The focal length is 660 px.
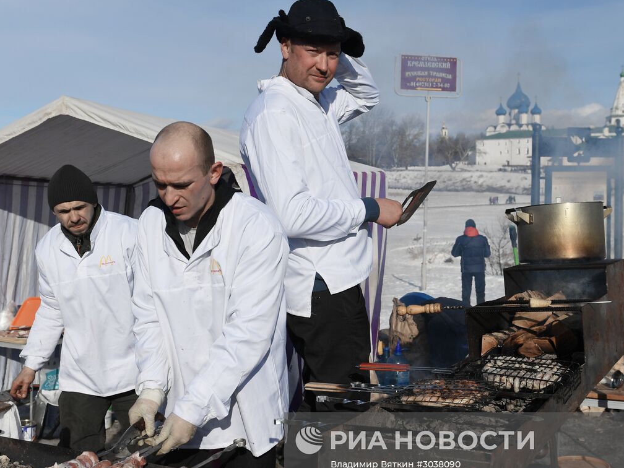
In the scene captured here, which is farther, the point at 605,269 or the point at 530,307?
the point at 605,269

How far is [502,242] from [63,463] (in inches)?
874

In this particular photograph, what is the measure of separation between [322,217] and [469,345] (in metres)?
1.09

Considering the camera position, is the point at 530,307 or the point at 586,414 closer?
the point at 530,307

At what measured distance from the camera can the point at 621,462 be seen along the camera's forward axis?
5480 mm

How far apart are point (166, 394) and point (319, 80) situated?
1.56 m

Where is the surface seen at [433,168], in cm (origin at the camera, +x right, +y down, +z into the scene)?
(1001, -545, 5560)

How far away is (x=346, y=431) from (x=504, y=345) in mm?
1525

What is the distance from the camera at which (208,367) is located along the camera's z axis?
2.32m

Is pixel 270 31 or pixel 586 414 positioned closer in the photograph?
pixel 270 31

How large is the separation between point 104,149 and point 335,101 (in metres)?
3.77

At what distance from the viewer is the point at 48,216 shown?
7243mm

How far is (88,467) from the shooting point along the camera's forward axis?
2310 millimetres

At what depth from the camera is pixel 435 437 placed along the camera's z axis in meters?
1.84

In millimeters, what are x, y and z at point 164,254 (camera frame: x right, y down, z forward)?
(-569, 78, 2541)

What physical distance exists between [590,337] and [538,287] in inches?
41.4

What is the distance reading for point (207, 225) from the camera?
8.10ft

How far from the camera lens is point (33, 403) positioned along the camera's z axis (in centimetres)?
598

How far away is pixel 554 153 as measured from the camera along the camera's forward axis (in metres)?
10.1

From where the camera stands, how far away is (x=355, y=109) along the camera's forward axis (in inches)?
147

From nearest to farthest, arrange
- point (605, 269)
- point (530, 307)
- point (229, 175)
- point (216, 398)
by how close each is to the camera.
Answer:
point (216, 398)
point (530, 307)
point (605, 269)
point (229, 175)

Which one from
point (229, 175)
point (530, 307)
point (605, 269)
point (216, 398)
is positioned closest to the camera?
point (216, 398)

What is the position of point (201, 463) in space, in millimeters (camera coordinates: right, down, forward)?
(-380, 791, 2243)
